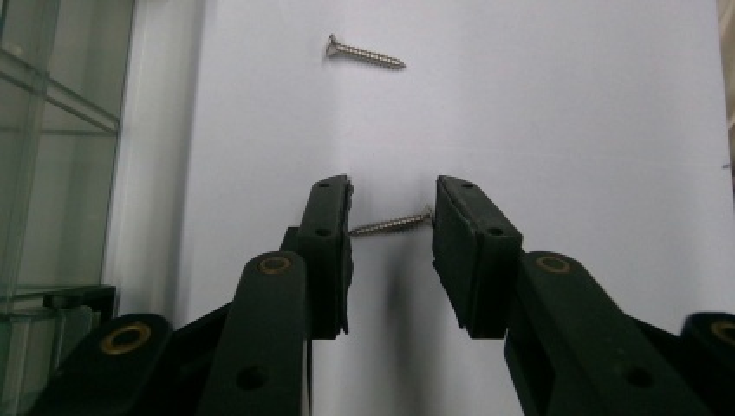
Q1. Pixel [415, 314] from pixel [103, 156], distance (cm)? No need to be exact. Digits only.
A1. 10

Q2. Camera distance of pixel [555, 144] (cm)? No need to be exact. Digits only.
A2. 11

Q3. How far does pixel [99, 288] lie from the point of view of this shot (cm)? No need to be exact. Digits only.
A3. 10

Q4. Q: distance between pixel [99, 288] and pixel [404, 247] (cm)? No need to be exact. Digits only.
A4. 8

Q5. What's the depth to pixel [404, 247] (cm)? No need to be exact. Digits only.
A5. 11

